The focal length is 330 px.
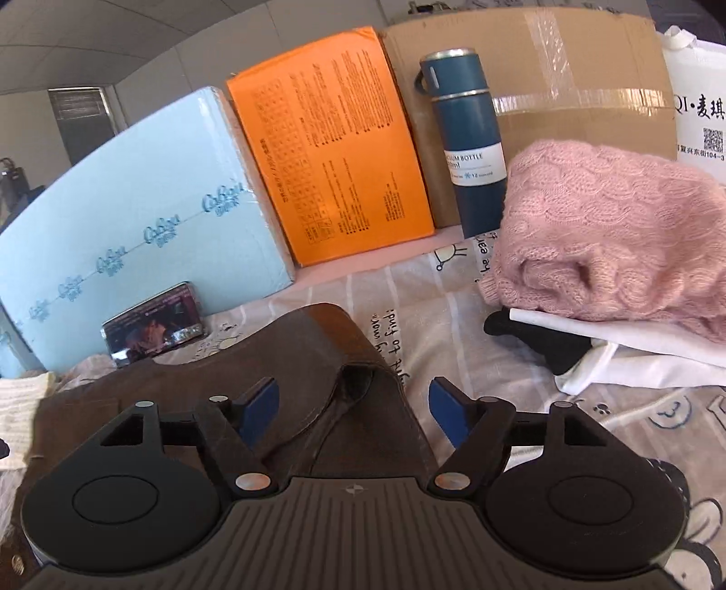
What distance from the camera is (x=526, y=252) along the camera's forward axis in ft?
0.587

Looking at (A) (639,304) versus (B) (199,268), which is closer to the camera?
(A) (639,304)

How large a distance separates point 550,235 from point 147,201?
40.9 cm

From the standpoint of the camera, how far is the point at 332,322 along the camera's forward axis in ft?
0.798

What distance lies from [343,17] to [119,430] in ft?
12.739

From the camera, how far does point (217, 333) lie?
0.386 metres

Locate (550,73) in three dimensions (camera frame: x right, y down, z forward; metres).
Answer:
(0.243, -0.281, 0.290)

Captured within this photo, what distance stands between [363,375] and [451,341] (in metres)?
0.073

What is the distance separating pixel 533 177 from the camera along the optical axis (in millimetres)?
190

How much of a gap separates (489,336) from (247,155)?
33.9 centimetres

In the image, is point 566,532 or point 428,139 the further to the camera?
point 428,139

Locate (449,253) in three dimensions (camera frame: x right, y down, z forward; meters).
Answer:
(0.098, -0.049, 0.330)

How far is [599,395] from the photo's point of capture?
0.161 metres

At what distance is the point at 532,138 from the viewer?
34.1 cm

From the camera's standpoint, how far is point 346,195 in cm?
41.7

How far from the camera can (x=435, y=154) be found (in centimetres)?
37.7

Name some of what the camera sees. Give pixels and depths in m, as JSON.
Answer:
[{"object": "pink knit sweater", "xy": [613, 227], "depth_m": 0.165}, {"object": "orange box", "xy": [331, 173], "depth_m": 0.402}, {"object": "cardboard box", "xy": [567, 68], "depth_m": 0.279}, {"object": "blue bottle", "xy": [472, 141], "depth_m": 0.300}]

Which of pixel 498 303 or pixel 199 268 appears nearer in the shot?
pixel 498 303
